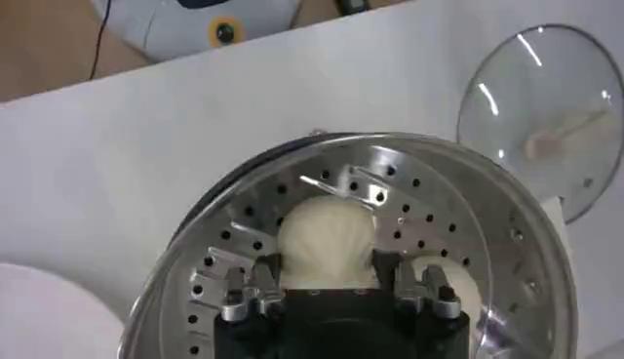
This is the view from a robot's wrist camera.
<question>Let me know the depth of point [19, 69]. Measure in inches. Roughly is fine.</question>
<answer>roughly 35 in</answer>
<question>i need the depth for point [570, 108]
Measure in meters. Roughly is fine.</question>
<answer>roughly 0.48 m</answer>
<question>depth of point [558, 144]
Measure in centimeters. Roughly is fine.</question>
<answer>roughly 45 cm</answer>
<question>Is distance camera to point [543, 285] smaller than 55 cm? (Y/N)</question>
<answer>Y</answer>
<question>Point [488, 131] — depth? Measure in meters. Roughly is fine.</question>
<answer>roughly 0.45 m</answer>
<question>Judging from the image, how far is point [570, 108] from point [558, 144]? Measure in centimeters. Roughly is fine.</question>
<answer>roughly 7 cm</answer>
